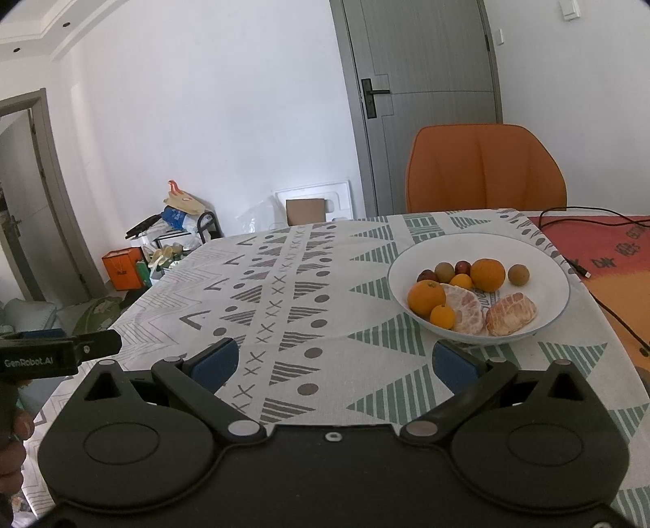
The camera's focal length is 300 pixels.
In terms of distance to the camera, between the white bowl seen at (540, 264) and the orange chair seen at (486, 171) the larger belongs to the orange chair.
Between the grey door seen at (423, 81) and the spot at pixel (413, 296), the greater distance from the camera belongs to the grey door seen at (423, 81).
The spot at pixel (144, 415) is at a depth of 5.3 centimetres.
